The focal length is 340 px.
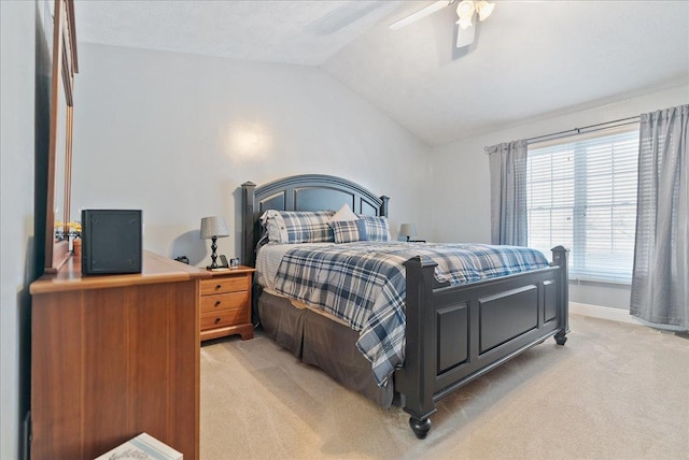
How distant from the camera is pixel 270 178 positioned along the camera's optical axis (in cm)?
392

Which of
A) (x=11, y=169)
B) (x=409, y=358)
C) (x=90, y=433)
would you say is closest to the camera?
(x=11, y=169)

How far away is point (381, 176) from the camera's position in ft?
16.4

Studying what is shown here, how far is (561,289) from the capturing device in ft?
9.62

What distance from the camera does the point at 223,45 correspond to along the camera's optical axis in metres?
3.35

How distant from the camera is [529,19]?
3043 millimetres

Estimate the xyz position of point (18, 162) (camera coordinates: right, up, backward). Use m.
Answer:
(-0.78, 0.16, -0.81)

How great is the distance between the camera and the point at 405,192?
17.4 ft

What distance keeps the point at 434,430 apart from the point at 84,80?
12.5 ft

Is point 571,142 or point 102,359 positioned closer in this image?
point 102,359

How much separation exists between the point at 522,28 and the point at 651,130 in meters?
1.72

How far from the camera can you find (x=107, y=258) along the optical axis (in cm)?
101

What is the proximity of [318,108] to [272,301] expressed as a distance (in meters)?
2.56

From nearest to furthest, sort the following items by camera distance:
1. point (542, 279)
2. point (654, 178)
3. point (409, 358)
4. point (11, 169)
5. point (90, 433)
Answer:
point (11, 169), point (90, 433), point (409, 358), point (542, 279), point (654, 178)

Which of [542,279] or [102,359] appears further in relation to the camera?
[542,279]

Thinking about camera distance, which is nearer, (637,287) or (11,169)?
(11,169)

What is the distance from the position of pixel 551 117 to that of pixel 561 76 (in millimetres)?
762

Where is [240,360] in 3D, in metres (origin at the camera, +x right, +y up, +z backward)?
(-0.81, -1.02, -2.65)

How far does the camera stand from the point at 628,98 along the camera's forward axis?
363 centimetres

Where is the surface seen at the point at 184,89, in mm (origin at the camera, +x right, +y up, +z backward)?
(-1610, 1415, -3412)

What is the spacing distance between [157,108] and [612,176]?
4.85 m

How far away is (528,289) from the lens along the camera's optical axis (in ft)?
8.22

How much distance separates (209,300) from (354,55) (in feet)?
10.3
